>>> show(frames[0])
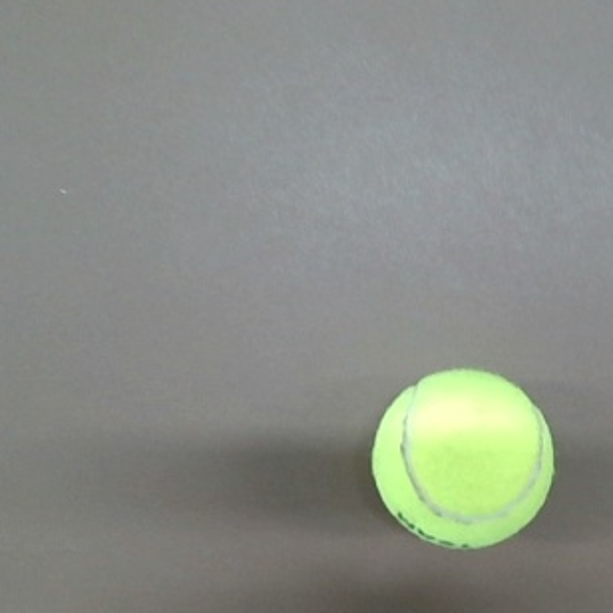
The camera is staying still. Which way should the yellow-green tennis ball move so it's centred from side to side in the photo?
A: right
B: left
B
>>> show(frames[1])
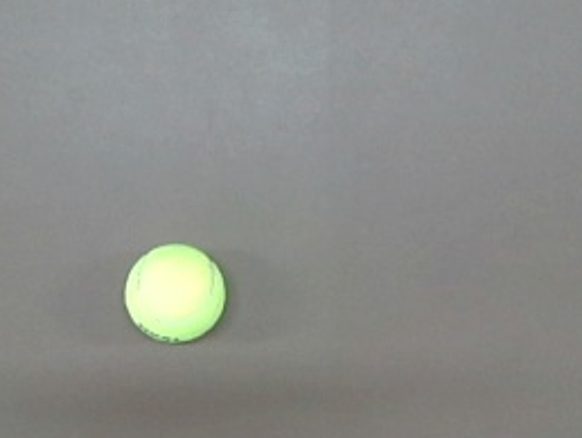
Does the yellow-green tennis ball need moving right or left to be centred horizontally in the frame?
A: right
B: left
A
